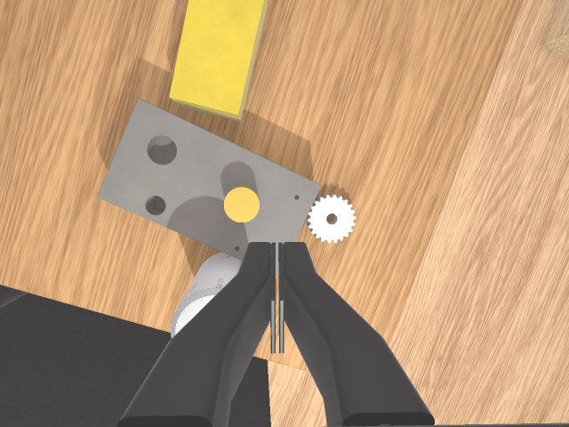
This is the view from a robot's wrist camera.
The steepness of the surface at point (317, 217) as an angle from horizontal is 0 degrees.
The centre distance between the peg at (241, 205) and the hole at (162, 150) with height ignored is 8 cm.
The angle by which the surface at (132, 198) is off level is 0 degrees.
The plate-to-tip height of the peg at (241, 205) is 2 cm.
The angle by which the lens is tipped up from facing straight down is 9 degrees.
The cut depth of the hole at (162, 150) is 2 cm.
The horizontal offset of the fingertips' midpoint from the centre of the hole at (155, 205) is 10 cm.
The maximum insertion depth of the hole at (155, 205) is 3 cm.
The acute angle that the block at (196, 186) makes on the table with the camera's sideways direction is 25 degrees.
